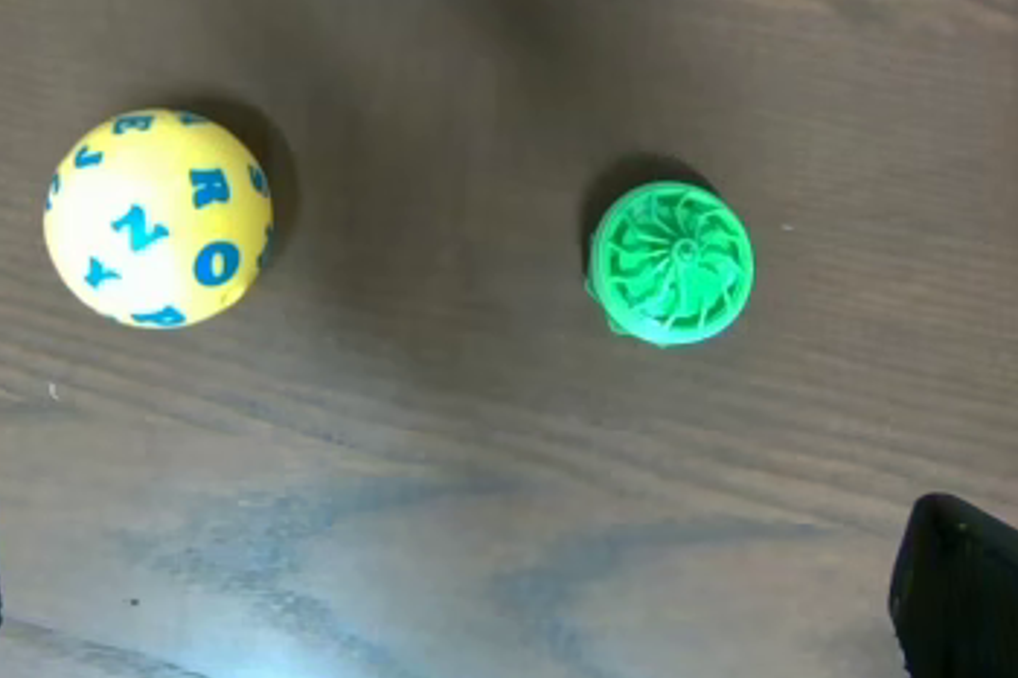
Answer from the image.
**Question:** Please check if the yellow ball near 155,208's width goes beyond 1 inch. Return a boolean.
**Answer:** true

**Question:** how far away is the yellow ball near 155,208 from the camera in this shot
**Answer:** 10 inches or so.

